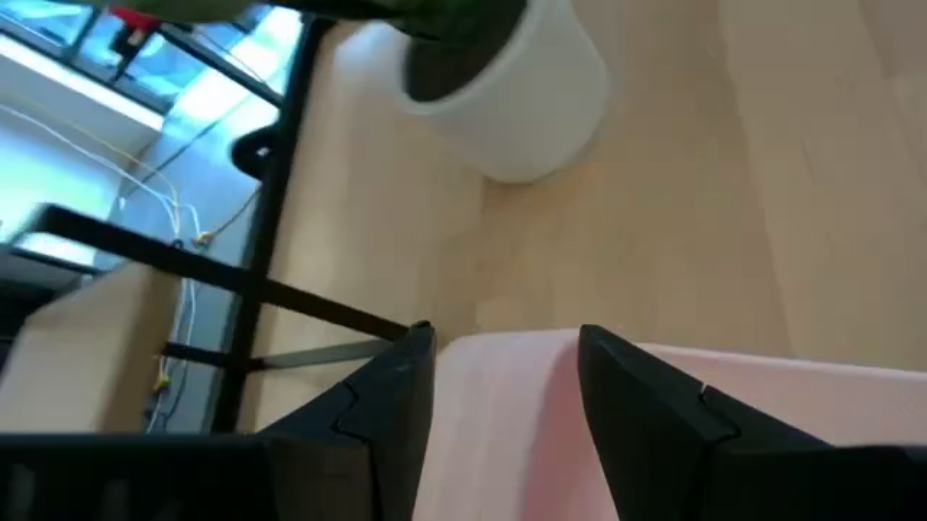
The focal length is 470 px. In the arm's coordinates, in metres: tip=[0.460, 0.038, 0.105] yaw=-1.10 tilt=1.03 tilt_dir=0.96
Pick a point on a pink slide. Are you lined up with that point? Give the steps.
Pink slide: pixel (513, 471)
Spot straight below the gripper: (660, 417)
Error right in the image ≈ -0.064 m
Error up in the image ≈ -0.016 m
Image right, in the arm's axes = (cos(yaw), sin(yaw)) = (cos(-1.10), sin(-1.10)) = (0.454, -0.891)
Image up, in the arm's axes = (-sin(yaw), cos(yaw)) = (0.891, 0.454)
Move = error right · image right + error up · image up = -0.064 · (0.454, -0.891) + (-0.016) · (0.891, 0.454) = (-0.043, 0.050) m
Goal = tip + move = (0.460, 0.038) + (-0.043, 0.050) = (0.417, 0.088) m
Length of the move = √((-0.043)² + 0.050²) = 0.066 m
Lined up (within 0.02 m)? 0.066 ≥ 0.02, so no
